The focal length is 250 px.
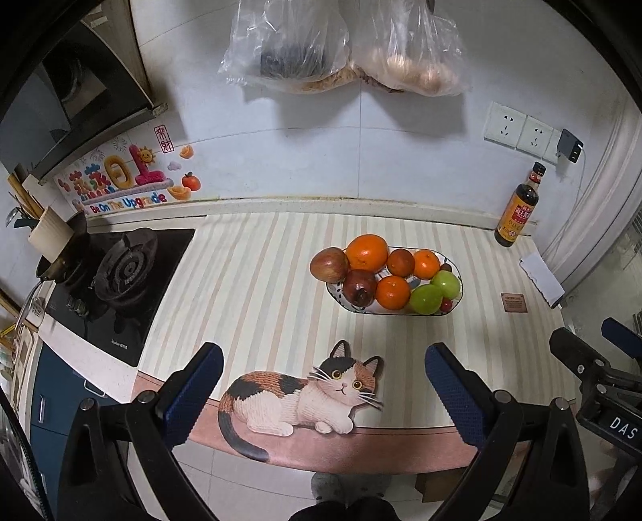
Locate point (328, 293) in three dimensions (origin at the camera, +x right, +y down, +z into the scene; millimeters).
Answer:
(11, 43, 479)

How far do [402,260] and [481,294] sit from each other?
21.2 centimetres

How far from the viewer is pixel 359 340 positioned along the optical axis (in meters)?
0.420

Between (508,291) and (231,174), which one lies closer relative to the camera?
(508,291)

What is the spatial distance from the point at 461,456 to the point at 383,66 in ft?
2.006

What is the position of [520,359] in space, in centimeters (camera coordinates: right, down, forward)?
(40.0, 17.7, 35.6)

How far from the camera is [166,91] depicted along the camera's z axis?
1.128 ft

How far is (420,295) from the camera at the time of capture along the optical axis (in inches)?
15.40

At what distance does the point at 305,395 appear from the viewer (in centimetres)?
36.8

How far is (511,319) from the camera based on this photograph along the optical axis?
40.8 centimetres

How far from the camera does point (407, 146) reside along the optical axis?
43.7cm

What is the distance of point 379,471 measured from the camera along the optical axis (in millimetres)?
283

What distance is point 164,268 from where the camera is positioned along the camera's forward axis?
1.764 ft

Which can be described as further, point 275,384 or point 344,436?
point 275,384

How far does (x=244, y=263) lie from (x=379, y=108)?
434mm

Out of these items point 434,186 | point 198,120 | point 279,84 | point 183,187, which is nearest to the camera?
point 279,84

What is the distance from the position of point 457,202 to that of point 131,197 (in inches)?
38.81

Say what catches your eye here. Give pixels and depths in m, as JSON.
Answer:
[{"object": "black stove", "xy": [120, 281], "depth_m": 0.500}]
